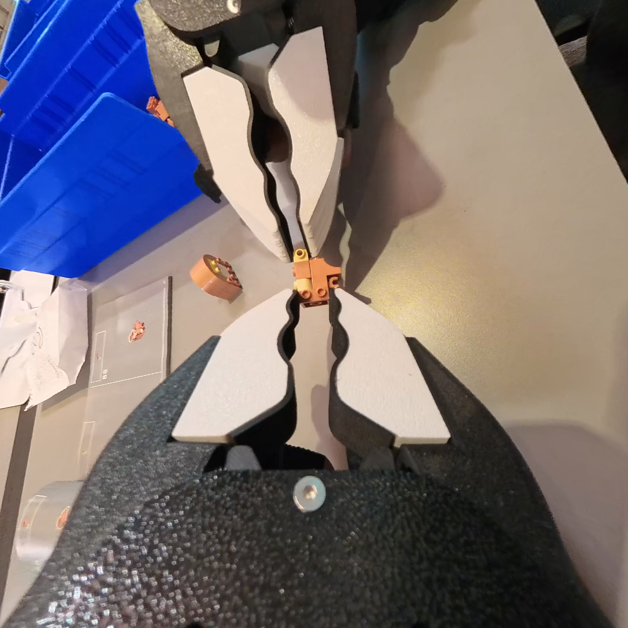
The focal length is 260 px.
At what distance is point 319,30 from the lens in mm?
108

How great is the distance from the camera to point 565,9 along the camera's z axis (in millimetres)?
249

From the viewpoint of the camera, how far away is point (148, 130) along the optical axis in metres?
0.196

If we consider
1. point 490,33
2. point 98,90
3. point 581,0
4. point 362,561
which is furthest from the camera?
point 98,90

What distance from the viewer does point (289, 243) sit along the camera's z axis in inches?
5.65

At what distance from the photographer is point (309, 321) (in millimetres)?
187

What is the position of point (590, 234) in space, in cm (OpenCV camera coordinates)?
(13.5, -3.9, 12.8)

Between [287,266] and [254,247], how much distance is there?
0.041 meters

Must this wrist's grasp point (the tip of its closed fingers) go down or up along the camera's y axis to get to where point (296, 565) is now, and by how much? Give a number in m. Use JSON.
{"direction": "down", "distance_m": 0.050}

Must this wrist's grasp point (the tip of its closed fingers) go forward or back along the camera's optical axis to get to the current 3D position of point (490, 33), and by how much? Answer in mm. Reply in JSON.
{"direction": "forward", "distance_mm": 27}

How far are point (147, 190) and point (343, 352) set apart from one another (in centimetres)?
26.4

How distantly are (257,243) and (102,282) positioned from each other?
0.236 meters

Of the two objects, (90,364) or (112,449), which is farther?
(90,364)

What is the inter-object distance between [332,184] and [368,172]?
81mm

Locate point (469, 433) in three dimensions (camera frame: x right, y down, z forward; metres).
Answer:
(0.037, 0.029, 0.064)

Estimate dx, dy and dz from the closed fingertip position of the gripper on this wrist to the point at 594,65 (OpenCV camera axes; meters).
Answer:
(0.198, -0.164, 0.043)

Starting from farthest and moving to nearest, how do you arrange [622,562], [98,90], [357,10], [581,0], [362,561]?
[98,90]
[581,0]
[357,10]
[622,562]
[362,561]

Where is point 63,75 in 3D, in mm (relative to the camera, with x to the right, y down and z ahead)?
(-291, -277, 306)

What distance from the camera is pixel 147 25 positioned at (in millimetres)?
115

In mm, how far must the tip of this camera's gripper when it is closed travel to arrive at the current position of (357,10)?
219

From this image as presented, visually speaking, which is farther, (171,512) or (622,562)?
(622,562)

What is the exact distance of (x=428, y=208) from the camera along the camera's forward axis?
0.166 metres

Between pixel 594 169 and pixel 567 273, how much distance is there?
55mm

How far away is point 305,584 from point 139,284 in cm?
32.3

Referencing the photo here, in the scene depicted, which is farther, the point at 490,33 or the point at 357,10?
the point at 357,10

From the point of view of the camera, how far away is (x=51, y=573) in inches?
1.68

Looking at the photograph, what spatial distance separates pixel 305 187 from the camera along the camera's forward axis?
125 mm
